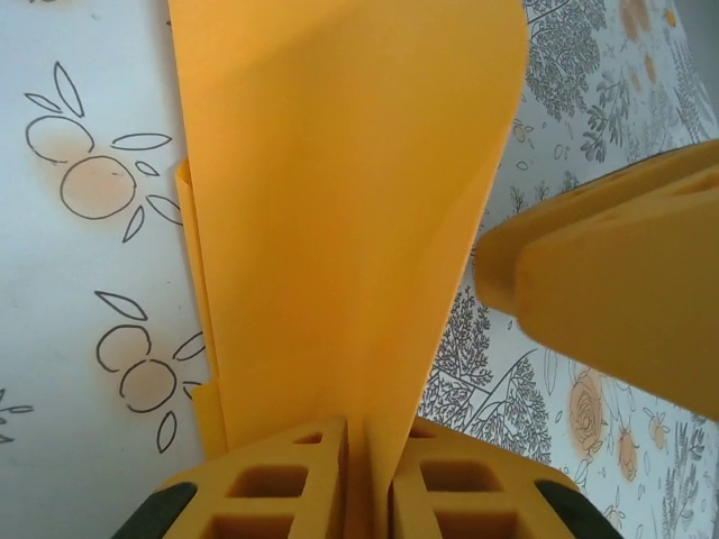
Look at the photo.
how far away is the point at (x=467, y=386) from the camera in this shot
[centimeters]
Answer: Approx. 13.3cm
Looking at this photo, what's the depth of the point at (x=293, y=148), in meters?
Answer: Approx. 0.102m
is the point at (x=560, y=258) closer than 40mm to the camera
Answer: No
